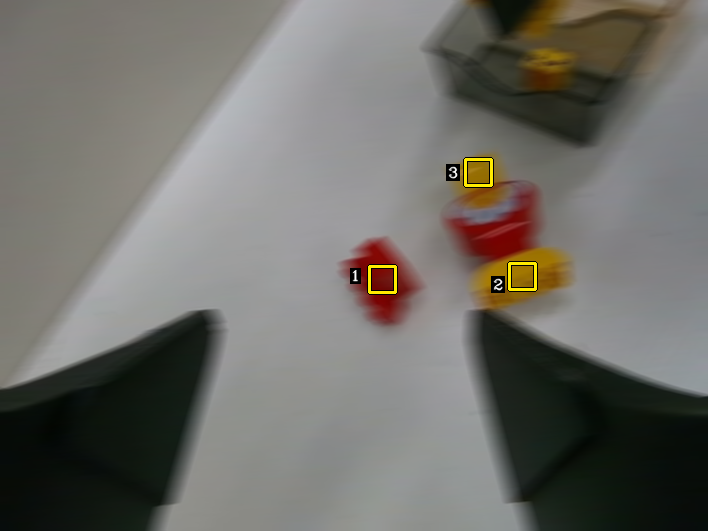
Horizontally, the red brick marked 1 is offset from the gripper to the right.
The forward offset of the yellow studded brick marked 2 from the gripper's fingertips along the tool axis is 10.6 cm.
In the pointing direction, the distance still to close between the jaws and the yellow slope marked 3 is 19.1 cm.
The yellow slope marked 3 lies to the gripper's right.
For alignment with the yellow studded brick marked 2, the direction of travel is right.
